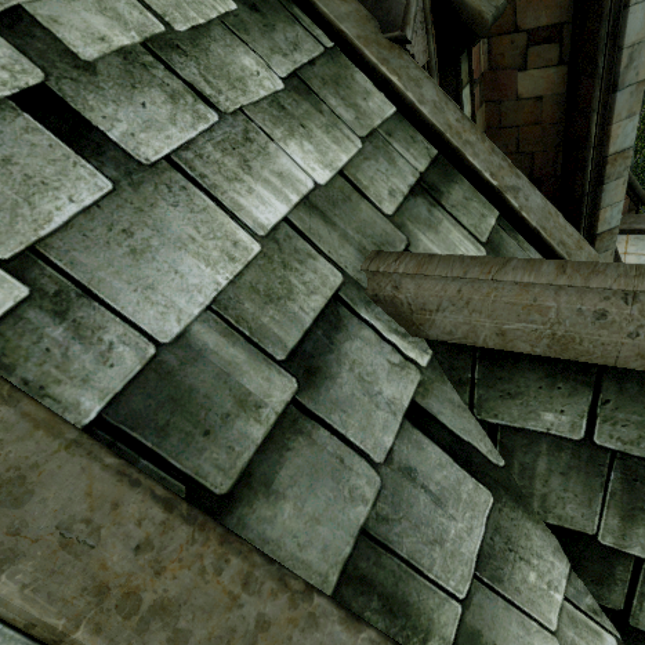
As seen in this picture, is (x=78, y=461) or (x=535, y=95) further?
(x=535, y=95)

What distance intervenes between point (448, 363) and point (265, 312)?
129 centimetres

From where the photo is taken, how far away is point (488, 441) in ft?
9.51

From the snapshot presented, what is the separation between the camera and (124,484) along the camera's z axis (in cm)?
178

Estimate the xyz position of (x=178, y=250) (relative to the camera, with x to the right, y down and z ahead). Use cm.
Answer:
(-75, -37, 244)

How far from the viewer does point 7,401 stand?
1737mm

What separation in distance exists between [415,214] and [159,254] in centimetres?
199

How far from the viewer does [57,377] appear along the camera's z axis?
1.95m

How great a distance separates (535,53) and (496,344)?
20.6 ft

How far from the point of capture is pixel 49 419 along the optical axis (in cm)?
177

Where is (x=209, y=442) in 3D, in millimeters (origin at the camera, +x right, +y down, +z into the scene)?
(-526, 575, 2105)

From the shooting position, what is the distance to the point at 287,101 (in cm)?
332

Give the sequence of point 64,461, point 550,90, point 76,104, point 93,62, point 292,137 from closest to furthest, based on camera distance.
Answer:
1. point 64,461
2. point 76,104
3. point 93,62
4. point 292,137
5. point 550,90

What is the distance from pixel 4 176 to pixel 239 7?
2.25 metres

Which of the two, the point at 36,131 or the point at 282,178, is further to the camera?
the point at 282,178

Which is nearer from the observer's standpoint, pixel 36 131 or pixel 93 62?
pixel 36 131

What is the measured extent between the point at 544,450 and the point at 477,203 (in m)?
2.27

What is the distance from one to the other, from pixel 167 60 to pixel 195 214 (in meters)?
1.12

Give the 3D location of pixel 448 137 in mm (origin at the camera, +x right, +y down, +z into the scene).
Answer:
(1120, -1610, 3914)

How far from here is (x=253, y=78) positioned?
3236mm

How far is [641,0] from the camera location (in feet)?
18.2

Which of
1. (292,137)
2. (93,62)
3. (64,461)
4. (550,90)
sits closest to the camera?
(64,461)

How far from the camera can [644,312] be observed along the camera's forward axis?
2095 mm
